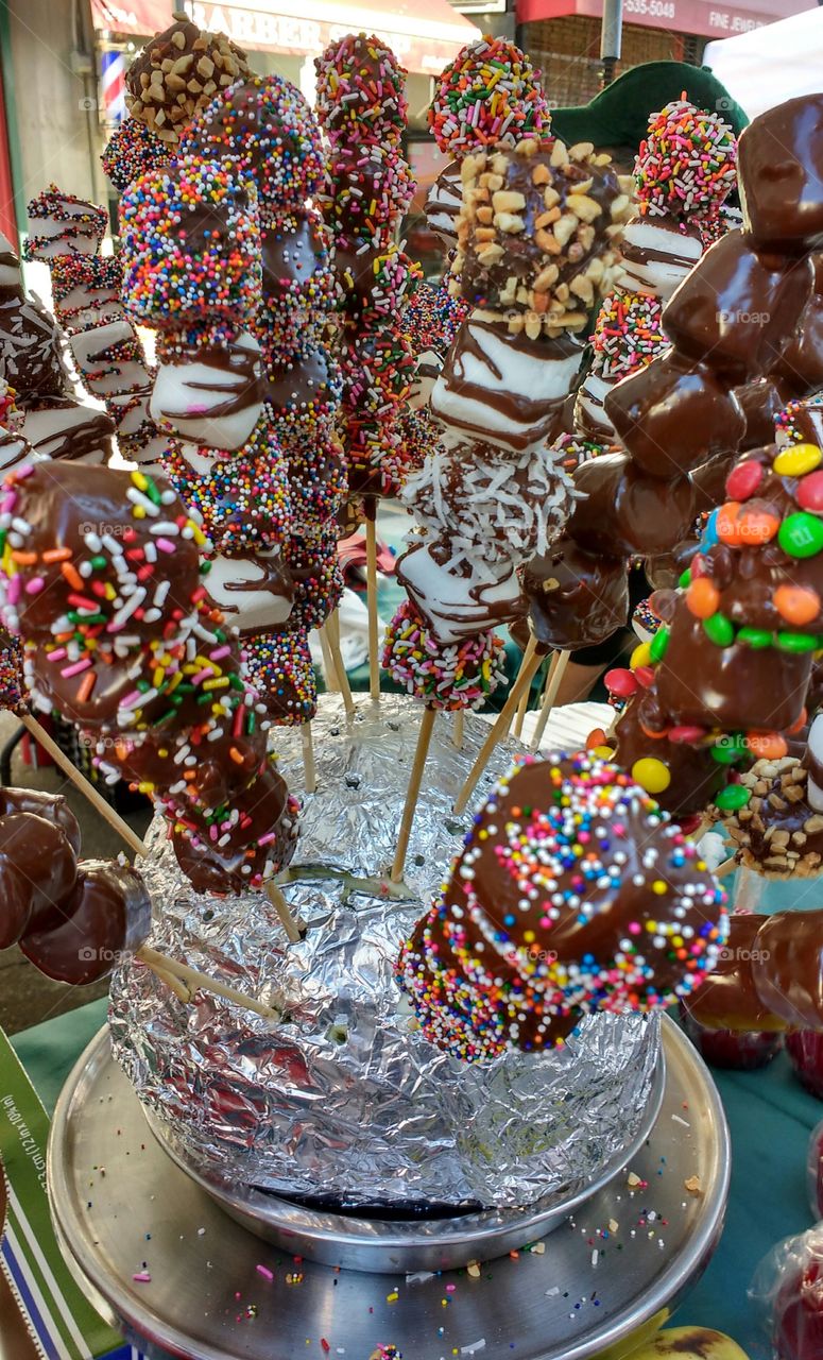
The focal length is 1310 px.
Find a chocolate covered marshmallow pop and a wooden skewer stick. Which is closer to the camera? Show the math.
Chocolate covered marshmallow pop: pixel (562, 913), depth: about 39.9 cm
Wooden skewer stick: pixel (372, 608), depth: about 67.9 cm
Compare the depths: 39.9 < 67.9
Closer: chocolate covered marshmallow pop
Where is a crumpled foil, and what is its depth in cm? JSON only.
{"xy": [355, 1010], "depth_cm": 55.2}
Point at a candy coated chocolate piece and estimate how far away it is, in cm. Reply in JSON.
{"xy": [730, 681], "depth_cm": 40.8}
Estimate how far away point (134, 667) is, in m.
0.409
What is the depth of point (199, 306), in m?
0.491
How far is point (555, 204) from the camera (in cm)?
45.6
